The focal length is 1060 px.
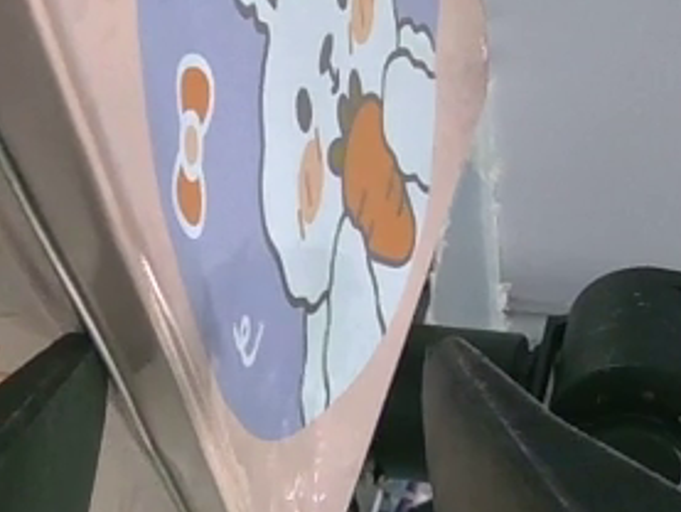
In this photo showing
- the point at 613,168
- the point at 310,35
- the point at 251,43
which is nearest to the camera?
the point at 251,43

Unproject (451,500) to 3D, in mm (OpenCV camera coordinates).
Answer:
(12, 28, 123)

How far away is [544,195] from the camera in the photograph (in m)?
0.745

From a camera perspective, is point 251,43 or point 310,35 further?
point 310,35

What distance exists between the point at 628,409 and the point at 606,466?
27.6 centimetres

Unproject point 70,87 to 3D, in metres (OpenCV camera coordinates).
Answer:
(-0.029, -0.018, 0.111)

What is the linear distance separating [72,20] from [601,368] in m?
0.287

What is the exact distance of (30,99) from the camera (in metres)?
0.111

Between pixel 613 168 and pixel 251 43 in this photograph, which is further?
pixel 613 168

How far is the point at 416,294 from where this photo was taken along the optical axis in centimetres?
26.7

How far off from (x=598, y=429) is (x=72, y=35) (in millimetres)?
294

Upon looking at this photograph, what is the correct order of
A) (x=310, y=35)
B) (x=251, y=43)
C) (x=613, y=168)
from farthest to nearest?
(x=613, y=168) → (x=310, y=35) → (x=251, y=43)

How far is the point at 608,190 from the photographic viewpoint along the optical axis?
2.397ft

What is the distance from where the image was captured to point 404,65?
24.6 centimetres

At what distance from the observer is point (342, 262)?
0.215m

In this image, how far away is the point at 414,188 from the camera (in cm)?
26.1

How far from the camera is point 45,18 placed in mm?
105

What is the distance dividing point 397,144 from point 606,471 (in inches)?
6.07

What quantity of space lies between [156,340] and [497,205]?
63.8cm

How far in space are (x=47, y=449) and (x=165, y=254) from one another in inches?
1.33

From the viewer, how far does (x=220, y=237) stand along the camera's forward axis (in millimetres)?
153

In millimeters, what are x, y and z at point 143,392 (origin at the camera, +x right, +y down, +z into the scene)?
(-28, 19, 149)
